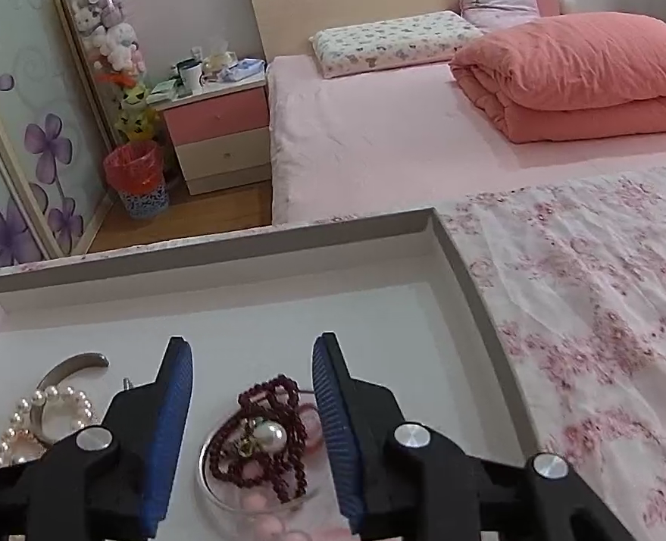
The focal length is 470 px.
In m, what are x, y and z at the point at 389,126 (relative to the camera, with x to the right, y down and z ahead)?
(0.161, -0.389, 1.234)

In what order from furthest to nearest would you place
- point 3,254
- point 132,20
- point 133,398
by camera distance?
point 132,20, point 3,254, point 133,398

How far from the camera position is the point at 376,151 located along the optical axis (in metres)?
1.130

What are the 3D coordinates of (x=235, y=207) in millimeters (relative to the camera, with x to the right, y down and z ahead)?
(-402, -258, 1890)

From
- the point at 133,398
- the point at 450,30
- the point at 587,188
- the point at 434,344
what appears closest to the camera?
the point at 133,398

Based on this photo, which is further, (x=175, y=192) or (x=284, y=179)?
(x=175, y=192)

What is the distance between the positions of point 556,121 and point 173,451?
1151 mm

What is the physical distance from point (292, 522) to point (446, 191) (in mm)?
865

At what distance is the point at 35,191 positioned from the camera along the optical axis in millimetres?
1452

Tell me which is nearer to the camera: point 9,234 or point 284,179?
point 284,179

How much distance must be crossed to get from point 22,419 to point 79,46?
2245 millimetres

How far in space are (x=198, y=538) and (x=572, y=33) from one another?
128.0 centimetres

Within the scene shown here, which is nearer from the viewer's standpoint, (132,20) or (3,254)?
(3,254)

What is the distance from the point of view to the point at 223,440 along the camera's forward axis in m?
0.203

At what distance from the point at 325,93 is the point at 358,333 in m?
1.399

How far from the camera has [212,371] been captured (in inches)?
9.58

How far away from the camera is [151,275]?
0.291m

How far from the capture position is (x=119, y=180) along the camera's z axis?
181.5 centimetres

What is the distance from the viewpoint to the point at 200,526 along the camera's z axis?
6.76 inches

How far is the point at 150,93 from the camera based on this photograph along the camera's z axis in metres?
1.907

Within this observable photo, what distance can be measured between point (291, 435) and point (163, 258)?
0.156 m

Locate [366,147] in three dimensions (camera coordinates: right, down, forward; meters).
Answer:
(0.089, -0.307, 1.153)

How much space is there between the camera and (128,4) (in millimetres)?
1765
